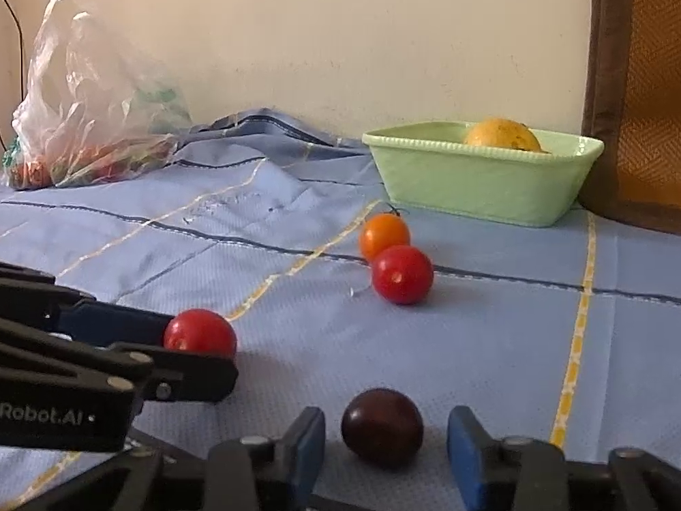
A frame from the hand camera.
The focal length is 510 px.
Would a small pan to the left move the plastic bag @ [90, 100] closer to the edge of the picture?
no

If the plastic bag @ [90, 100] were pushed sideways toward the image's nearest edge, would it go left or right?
left

